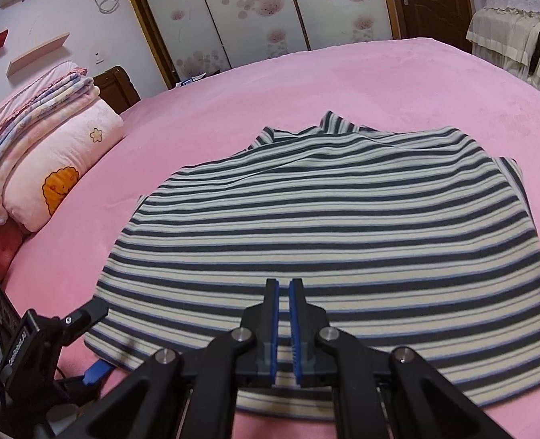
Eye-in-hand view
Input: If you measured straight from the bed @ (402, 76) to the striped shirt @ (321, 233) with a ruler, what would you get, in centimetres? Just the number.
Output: 53.9
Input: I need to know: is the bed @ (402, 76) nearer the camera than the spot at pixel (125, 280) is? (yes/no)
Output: No.
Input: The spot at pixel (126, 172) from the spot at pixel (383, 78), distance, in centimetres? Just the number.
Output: 69.4
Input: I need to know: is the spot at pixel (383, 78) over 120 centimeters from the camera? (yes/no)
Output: No.
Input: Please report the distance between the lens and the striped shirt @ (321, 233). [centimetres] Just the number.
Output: 21.1
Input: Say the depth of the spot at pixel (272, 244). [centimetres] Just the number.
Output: 22.0
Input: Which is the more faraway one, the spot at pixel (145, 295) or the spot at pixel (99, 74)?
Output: spot at pixel (99, 74)
